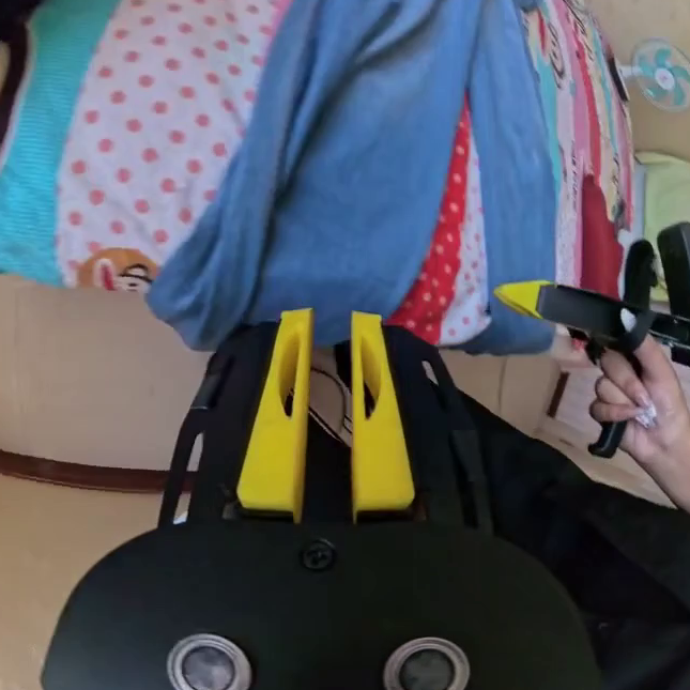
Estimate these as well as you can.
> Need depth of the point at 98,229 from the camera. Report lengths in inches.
5.3
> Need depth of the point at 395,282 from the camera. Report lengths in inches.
9.5
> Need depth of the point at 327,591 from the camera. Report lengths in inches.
1.7
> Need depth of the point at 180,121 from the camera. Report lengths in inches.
5.4
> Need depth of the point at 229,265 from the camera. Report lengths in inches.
7.0
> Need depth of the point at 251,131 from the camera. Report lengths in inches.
6.2
